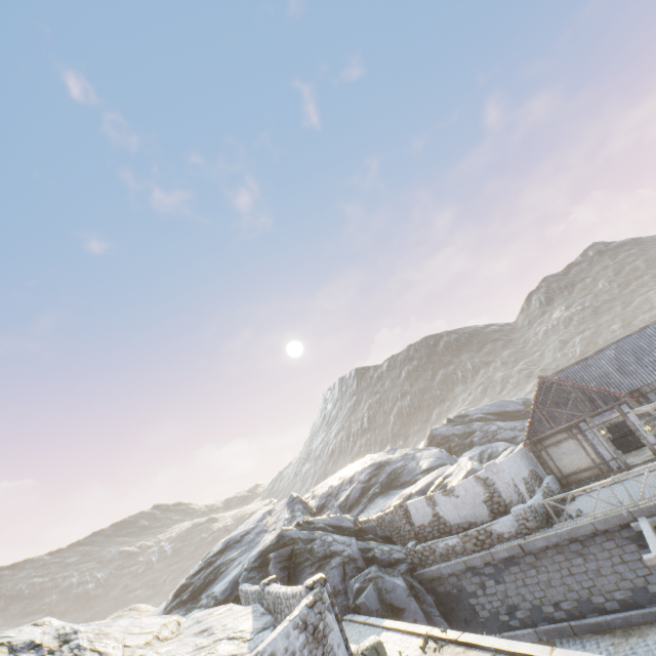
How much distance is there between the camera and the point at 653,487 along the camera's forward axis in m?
12.6

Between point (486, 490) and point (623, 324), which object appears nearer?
point (486, 490)

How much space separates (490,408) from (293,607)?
35.7 m

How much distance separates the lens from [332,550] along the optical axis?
59.3 feet

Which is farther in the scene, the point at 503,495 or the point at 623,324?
the point at 623,324

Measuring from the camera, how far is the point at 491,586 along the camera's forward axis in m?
15.4

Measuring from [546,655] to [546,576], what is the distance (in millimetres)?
8585

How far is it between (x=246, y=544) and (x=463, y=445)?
80.6 feet

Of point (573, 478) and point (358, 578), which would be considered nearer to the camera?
point (358, 578)

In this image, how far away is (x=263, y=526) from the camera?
83.4 ft

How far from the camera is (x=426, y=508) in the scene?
18.7 meters

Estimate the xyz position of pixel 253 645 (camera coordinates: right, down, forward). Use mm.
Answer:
(-2604, 11115, 11492)

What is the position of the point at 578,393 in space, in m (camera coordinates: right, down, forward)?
(14.40, 3.74, 18.84)

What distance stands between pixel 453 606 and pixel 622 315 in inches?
3573

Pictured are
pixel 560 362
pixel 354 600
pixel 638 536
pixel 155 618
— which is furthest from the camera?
pixel 560 362

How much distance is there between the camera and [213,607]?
62.3ft

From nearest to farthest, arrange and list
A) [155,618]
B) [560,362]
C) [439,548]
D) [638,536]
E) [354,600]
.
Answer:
1. [638,536]
2. [354,600]
3. [439,548]
4. [155,618]
5. [560,362]

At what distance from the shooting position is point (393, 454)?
35844 millimetres

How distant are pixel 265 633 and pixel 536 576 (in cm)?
1167

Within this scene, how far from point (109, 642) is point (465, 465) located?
21.1 meters

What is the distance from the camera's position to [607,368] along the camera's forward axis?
2292 centimetres

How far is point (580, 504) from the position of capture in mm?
15812

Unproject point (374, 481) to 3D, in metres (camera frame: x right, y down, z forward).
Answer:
(4.30, 14.13, 30.25)
